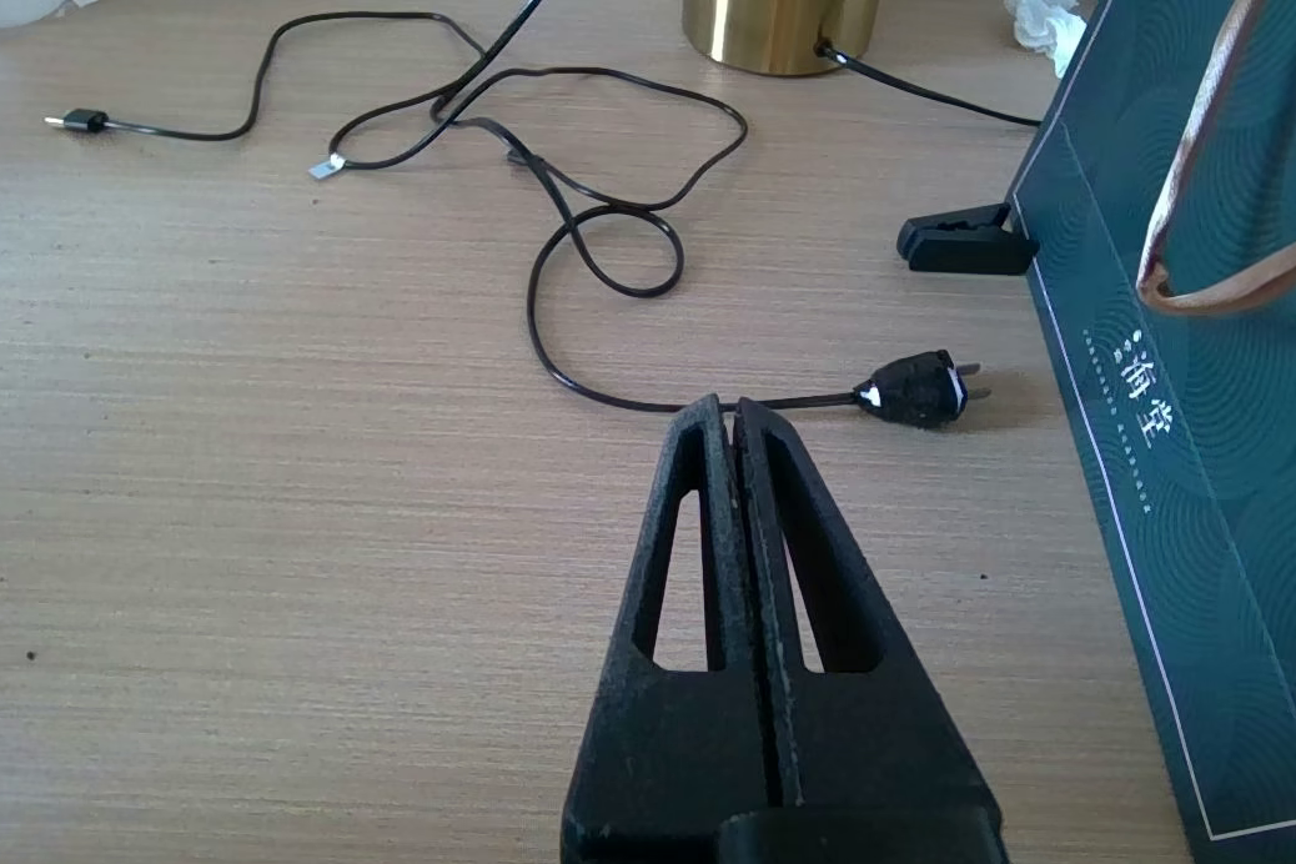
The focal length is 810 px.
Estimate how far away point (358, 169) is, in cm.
44.7
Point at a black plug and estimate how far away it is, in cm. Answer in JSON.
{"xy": [84, 120], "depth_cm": 44.6}
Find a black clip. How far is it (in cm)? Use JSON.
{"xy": [960, 241], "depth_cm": 42.0}
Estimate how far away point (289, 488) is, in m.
0.34
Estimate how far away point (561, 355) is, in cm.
38.4
